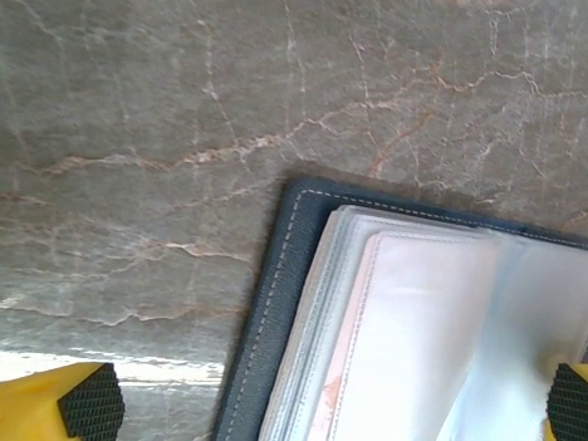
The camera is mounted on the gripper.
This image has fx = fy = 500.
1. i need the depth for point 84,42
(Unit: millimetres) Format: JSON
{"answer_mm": 111}
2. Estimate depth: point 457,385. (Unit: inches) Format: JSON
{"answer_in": 7.2}
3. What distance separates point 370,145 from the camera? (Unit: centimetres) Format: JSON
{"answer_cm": 14.9}
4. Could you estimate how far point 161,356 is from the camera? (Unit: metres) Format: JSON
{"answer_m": 0.144}
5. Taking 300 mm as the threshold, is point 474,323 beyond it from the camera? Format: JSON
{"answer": false}
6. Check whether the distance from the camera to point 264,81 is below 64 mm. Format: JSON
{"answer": false}
